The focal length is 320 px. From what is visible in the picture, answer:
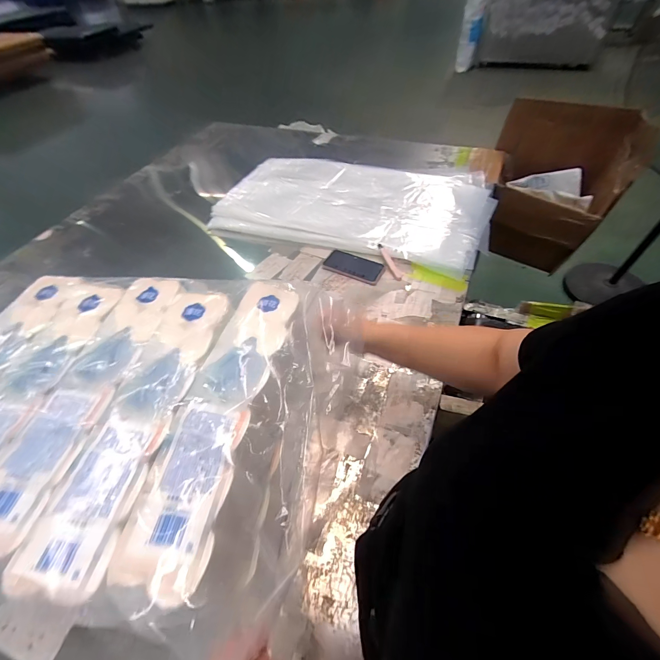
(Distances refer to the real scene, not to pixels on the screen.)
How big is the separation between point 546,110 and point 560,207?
324 millimetres

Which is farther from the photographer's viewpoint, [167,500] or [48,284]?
[48,284]

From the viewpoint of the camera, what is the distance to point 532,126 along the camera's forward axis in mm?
1089

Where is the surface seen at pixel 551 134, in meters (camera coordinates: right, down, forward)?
(0.782, -0.689, 1.117)

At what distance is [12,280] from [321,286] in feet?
2.957

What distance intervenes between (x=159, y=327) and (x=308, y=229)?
0.612 m

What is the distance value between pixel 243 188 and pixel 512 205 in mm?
924

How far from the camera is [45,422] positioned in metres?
0.377

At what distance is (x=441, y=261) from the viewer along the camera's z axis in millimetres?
876

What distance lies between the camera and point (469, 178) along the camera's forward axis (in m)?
1.090

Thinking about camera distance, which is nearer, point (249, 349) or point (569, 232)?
point (249, 349)

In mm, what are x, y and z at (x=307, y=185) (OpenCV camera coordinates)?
(-80, -509, 1112)

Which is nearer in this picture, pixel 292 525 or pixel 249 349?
pixel 292 525

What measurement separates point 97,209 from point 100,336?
92.2 cm

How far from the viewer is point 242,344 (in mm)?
423

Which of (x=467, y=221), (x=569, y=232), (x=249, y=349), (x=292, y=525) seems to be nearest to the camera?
(x=292, y=525)

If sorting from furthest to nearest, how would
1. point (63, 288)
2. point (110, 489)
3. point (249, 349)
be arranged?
point (63, 288) > point (249, 349) > point (110, 489)

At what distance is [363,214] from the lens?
38.97 inches

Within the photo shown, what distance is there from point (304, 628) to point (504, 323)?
67.5 cm

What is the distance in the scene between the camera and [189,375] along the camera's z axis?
15.28 inches

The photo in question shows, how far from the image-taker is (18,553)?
0.969ft

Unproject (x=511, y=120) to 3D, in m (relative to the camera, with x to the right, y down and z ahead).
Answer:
(0.617, -0.714, 1.079)

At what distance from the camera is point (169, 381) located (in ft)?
1.235
